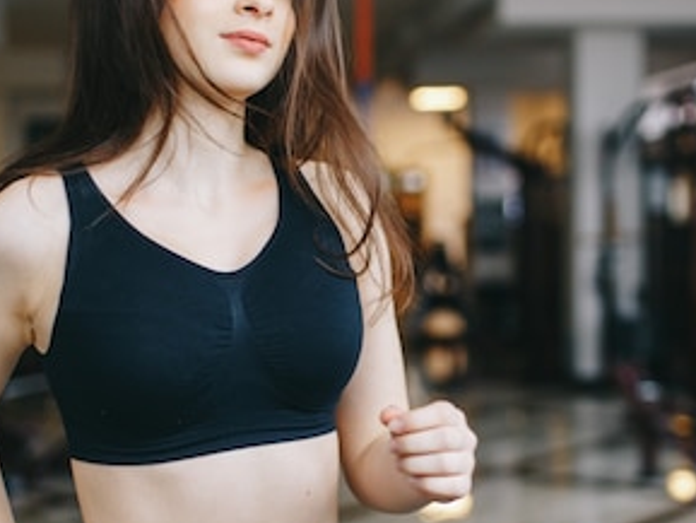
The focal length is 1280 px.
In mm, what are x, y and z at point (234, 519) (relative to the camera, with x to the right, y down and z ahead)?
(-105, 239, 1179)

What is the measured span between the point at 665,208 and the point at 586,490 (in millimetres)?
3007

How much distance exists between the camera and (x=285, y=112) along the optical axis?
131 cm

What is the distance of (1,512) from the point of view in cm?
121

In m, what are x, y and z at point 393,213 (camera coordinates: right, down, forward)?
(0.05, -0.05, 1.38)

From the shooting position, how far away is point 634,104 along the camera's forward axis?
1005cm

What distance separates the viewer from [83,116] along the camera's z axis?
1.25m

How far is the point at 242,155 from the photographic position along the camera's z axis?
4.21 ft

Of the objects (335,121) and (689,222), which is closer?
(335,121)

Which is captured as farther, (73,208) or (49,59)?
(49,59)

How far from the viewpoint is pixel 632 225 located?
34.4ft

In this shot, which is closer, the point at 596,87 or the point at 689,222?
the point at 689,222

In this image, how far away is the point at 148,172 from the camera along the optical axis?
3.92ft

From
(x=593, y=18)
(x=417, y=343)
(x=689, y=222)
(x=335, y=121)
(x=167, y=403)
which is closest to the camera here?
(x=167, y=403)

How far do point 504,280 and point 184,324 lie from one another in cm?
1304

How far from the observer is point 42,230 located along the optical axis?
1.14 meters

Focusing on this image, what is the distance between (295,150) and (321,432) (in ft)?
0.95

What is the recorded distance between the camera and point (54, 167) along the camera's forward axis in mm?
1174

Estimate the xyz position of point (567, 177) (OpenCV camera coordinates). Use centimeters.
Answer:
(180, -69, 1045)

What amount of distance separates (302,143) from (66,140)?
238 mm

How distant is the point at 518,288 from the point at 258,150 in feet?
34.7

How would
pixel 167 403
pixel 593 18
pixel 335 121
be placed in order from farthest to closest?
pixel 593 18
pixel 335 121
pixel 167 403

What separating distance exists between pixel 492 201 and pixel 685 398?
7036 millimetres
